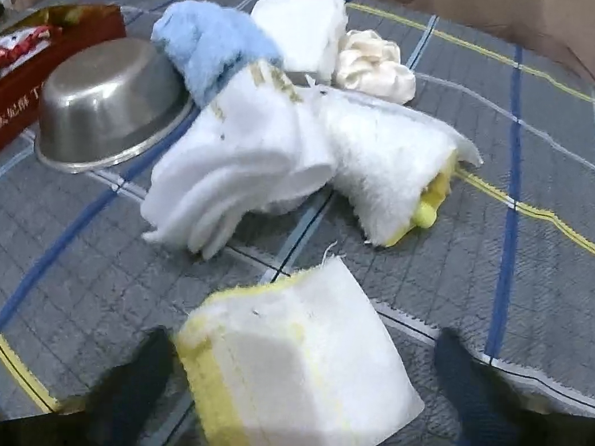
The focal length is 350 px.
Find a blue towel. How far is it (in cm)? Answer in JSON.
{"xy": [213, 45], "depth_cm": 18.9}
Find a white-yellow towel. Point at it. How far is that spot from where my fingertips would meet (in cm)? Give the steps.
Where the fingertips would meet: pixel (306, 330), depth ≈ 12.9 cm
White-yellow towel: pixel (397, 165), depth ≈ 13.6 cm
Forward = object depth - fingertip depth = 13.6 - 12.9 = 0.7 cm
Right of the fingertips ≈ 3.6 cm
Down from the fingertips ≈ -6.4 cm
Distance = √(forward² + right² + down²) = √(0.7² + 3.6² + (-6.4)²) = 7.4 cm
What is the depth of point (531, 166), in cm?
21.5
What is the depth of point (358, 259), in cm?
15.9
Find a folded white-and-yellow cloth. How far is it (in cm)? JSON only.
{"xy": [299, 382], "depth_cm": 9.9}
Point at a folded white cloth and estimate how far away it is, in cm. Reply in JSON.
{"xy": [305, 27], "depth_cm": 20.2}
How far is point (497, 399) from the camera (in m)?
0.072
